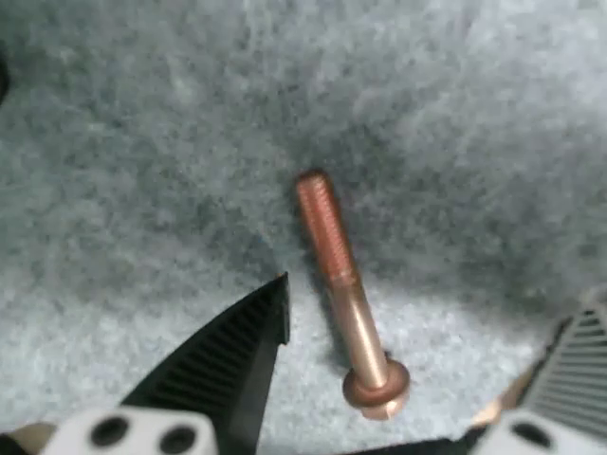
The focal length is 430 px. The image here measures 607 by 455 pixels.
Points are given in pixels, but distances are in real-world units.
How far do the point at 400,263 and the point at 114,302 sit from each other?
3.53 inches

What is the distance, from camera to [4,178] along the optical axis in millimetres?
119

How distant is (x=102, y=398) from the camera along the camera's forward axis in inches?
5.99

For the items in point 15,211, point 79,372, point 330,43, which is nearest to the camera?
point 330,43

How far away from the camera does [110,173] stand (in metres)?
0.118

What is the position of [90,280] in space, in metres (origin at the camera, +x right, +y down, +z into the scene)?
(-0.065, 0.016, 0.132)

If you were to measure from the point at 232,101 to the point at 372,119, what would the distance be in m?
0.036

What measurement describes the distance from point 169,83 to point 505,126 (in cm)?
8.5

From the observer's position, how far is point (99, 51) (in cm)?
10.5

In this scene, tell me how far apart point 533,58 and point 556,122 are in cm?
1.8

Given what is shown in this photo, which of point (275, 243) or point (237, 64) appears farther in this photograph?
point (275, 243)

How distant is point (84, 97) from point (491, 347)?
0.139 metres

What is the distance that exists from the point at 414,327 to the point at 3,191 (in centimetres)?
12.7

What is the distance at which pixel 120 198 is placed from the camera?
4.75 inches

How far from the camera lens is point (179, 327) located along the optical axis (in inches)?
5.46

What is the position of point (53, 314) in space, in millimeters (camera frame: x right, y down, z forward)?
(-80, 28, 137)

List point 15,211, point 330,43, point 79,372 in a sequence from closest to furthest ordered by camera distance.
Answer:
1. point 330,43
2. point 15,211
3. point 79,372

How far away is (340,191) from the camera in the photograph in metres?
0.118

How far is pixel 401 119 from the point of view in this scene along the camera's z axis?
0.357 ft

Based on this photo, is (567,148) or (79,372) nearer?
(567,148)

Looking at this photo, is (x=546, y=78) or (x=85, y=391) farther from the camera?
(x=85, y=391)

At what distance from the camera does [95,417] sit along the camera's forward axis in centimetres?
7.6

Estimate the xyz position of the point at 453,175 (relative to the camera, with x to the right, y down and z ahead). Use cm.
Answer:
(4.0, -1.4, 11.4)
